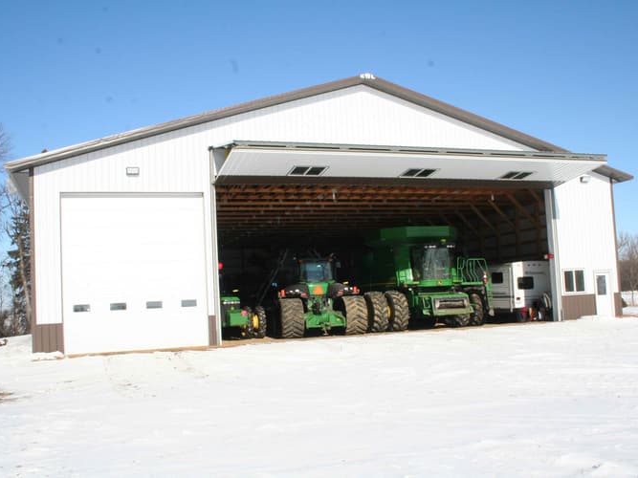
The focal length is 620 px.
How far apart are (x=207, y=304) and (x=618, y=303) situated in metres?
14.6

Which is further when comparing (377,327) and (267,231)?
(267,231)

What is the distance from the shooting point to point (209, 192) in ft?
55.4

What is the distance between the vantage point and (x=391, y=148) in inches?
668

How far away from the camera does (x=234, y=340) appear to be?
62.2 ft

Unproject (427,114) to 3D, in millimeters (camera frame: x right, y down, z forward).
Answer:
(3342, -3859, 19196)

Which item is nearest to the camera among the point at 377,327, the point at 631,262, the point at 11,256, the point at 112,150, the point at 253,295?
the point at 112,150

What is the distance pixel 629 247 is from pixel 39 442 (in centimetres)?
7012

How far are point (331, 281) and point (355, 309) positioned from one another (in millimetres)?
1733

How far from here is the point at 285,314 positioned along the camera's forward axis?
18.2 meters

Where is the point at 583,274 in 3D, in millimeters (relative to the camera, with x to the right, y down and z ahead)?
(9124, 1236, 21343)

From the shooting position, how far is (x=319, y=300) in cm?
1930

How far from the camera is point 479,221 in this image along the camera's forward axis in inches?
1029

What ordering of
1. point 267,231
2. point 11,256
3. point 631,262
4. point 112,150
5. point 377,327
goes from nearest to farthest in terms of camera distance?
1. point 112,150
2. point 377,327
3. point 267,231
4. point 11,256
5. point 631,262

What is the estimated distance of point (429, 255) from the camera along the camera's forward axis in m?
21.0

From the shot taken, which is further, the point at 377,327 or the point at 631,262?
the point at 631,262

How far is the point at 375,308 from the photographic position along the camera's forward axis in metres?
19.2

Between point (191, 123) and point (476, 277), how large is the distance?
1122 centimetres

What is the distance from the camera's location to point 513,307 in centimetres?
2198

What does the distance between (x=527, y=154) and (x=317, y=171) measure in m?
6.14

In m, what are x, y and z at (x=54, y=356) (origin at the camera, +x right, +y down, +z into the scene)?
(-6.42, 2.84, 15.12)

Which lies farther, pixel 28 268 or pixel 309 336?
pixel 28 268

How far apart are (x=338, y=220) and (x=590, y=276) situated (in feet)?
32.9
